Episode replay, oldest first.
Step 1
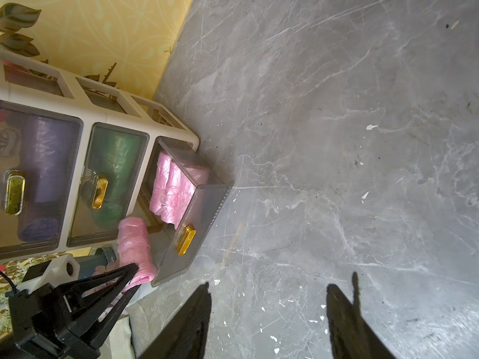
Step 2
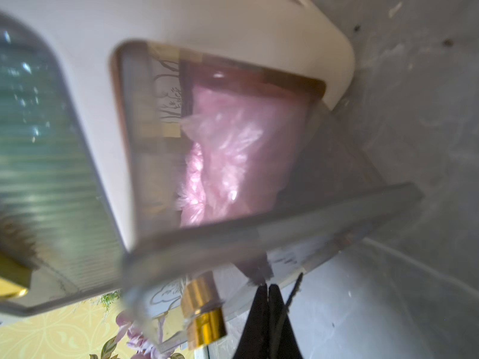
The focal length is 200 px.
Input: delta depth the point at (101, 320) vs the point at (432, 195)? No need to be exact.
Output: approximately 583 mm
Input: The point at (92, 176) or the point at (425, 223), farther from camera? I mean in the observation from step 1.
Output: the point at (92, 176)
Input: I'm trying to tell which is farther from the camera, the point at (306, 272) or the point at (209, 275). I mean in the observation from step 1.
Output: the point at (209, 275)
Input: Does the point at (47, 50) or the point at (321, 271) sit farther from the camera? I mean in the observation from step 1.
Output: the point at (47, 50)
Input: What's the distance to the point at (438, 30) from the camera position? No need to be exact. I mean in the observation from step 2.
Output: approximately 54 mm
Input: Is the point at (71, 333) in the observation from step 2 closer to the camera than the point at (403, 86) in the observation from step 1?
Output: no
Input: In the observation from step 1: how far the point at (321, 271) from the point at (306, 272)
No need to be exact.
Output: approximately 19 mm
